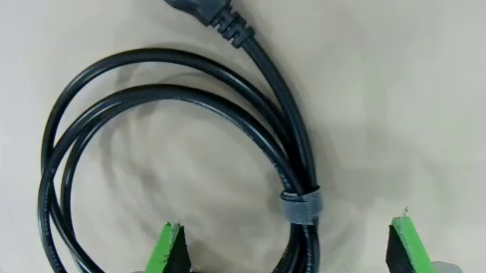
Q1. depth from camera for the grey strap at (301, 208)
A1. 15.0 cm

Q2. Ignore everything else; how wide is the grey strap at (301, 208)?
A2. 1.7 cm

